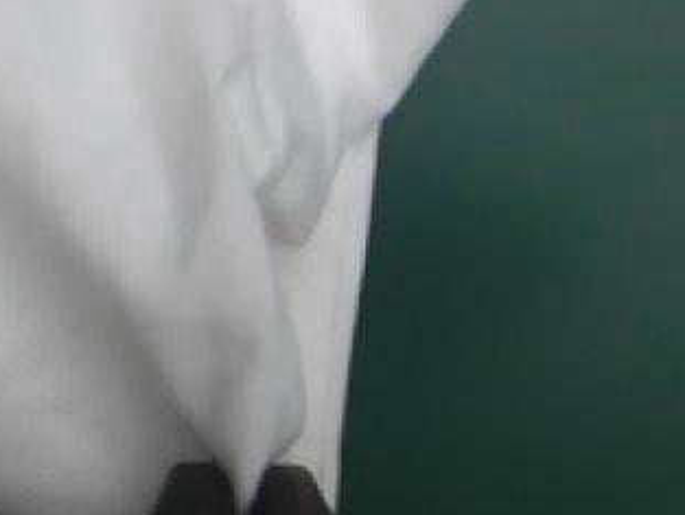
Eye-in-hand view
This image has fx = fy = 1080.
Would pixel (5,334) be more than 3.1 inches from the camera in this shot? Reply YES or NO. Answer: YES
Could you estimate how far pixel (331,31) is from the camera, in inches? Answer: 6.0 inches
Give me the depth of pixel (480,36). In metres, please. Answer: 0.168 metres
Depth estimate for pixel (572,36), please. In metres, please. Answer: 0.169 metres
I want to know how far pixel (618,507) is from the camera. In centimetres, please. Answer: 18.5 centimetres
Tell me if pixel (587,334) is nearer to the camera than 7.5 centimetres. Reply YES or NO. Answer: NO
